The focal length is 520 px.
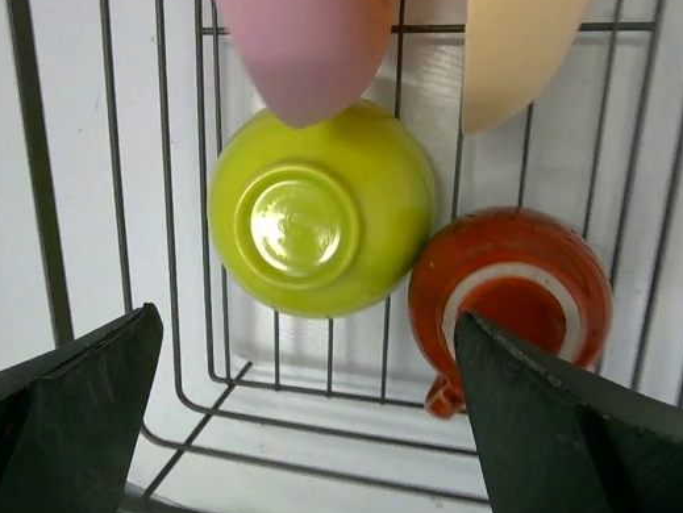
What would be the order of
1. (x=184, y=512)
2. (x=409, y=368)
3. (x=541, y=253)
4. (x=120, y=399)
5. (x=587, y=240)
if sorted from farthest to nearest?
(x=184, y=512) > (x=409, y=368) > (x=587, y=240) > (x=541, y=253) > (x=120, y=399)

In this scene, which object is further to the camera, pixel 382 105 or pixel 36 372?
pixel 382 105

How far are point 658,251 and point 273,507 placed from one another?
28.1 centimetres

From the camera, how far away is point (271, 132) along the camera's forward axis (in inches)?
8.19

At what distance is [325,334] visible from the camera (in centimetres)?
30.5

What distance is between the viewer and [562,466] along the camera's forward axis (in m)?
0.084

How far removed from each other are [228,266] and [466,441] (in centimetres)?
18.2

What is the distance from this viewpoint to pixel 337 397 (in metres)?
0.316

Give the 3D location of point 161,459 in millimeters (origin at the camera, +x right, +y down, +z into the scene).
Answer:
(-126, 142, 355)

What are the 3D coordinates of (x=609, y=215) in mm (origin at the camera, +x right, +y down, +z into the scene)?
(135, -21, 262)

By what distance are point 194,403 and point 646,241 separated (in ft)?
0.927

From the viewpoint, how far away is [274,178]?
0.201m

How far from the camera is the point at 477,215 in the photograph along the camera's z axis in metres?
0.211

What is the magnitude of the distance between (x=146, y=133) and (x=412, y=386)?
21.5 centimetres

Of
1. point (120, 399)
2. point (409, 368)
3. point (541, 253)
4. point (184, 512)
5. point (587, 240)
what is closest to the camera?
point (120, 399)

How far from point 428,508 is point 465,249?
0.664ft

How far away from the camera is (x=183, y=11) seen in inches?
10.92

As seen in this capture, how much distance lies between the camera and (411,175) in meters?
0.219

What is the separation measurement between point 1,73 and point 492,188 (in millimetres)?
299

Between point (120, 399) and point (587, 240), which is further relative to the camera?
point (587, 240)

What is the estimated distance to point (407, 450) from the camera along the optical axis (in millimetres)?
315

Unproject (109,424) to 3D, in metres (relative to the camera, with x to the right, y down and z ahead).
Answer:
(-0.052, 0.038, 0.114)

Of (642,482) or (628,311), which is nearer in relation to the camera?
(642,482)
